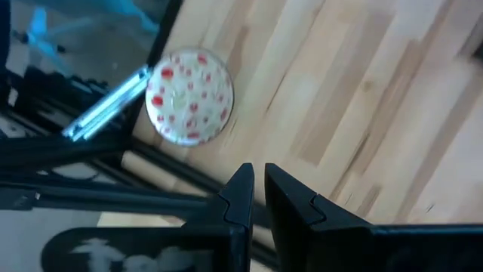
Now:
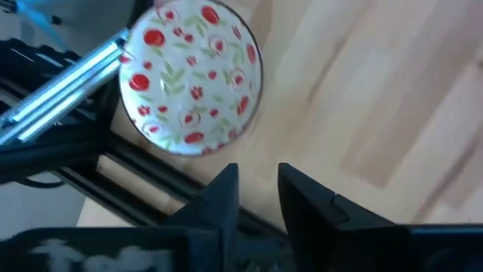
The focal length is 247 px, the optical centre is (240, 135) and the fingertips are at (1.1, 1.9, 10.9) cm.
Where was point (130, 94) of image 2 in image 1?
[152, 108]
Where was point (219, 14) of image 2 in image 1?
[208, 59]
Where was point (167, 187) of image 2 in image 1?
[173, 172]
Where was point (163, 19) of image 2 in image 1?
[173, 61]
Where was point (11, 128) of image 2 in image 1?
[80, 131]
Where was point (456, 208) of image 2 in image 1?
[361, 175]
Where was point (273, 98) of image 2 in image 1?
[244, 110]
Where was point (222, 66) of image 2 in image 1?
[210, 90]
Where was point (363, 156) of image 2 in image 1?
[303, 145]
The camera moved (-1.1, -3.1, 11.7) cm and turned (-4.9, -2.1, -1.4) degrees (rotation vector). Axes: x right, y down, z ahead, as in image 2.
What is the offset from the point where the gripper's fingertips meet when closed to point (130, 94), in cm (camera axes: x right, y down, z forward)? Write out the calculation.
Match in image 1: (152, 108)
Lens distortion: small
With the camera's turn undone = (152, 108) rotated by (4.9, 2.1, 1.4) degrees = (162, 85)
Parallax in x = 162 - 130 = 32 px
Pixels from centre = 162 - 240 = -78 px
Depth = (focal length × move right - pixels from centre × move ahead) / parallax = (247 × (-1.1) - (-78) × 11.7) / 32 = (-271.7 - (-912.6)) / 32 = 640.9 / 32 = 20.0 cm
Right of the camera = (x - centre x) × depth / focal length = (130 - 240) × 20.0 / 247 = -8.9 cm
Down from the camera = (y - centre y) × depth / focal length = (94 - 135) × 20.0 / 247 = -3.3 cm
Offset = (right, down, depth) - fingertips = (-8.9, -3.3, 20.0) - (1.1, 1.9, 10.9) = (-10.0, -5.2, 9.1) cm
Between the fingers? no
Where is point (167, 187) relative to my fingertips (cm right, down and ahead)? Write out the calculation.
Match in image 1: (173, 172)
Lens distortion: small
With the camera's turn undone = (173, 172) rotated by (4.9, 2.1, 1.4) degrees = (183, 149)
Parallax in y = 149 - 187 = -38 px
Pixels from centre = 149 - 135 = 14 px
Depth = (focal length × move down - pixels from centre × move ahead) / parallax = (247 × (-3.1) - 14 × 11.7) / (-38) = (-765.7 - 163.8) / (-38) = -929.5 / (-38) = 24.5 cm
Right of the camera = (x - centre x) × depth / focal length = (167 - 240) × 24.5 / 247 = -7.2 cm
Down from the camera = (y - centre y) × depth / focal length = (187 - 135) × 24.5 / 247 = 5.2 cm
Offset = (right, down, depth) - fingertips = (-7.2, 5.2, 24.5) - (1.1, 1.9, 10.9) = (-8.3, 3.3, 13.6) cm
Between the fingers? no
